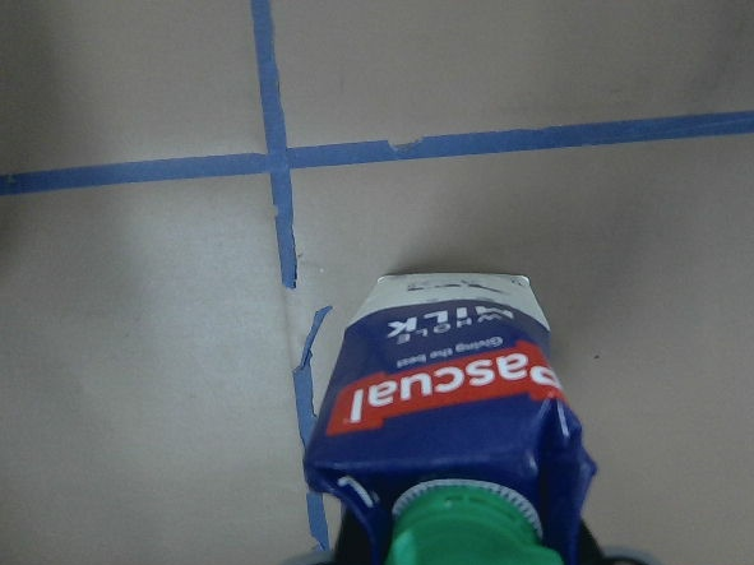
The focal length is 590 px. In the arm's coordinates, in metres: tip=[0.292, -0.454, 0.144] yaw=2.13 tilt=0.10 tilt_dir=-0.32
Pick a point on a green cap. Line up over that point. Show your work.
Green cap: pixel (466, 551)
Spot straight below the gripper: (456, 375)
Error right in the image ~ 0.002 m
Error up in the image ~ 0.016 m, after correcting for the viewing angle (in raw pixels, the point is below the landing spot)
Image right, in the arm's axes = (cos(yaw), sin(yaw)) = (cos(2.13), sin(2.13)) = (-0.531, 0.848)
Image up, in the arm's axes = (-sin(yaw), cos(yaw)) = (-0.848, -0.531)
Move = error right * image right + error up * image up = 0.002 * (-0.531, 0.848) + 0.016 * (-0.848, -0.531) = (-0.015, -0.007) m
Target = tip + move = (0.292, -0.454) + (-0.015, -0.007) = (0.277, -0.461) m
Length of the move = sqrt((-0.015)**2 + (-0.007)**2) = 0.017 m
Already lined up (within 0.02 m)? 0.017 < 0.02, so yes
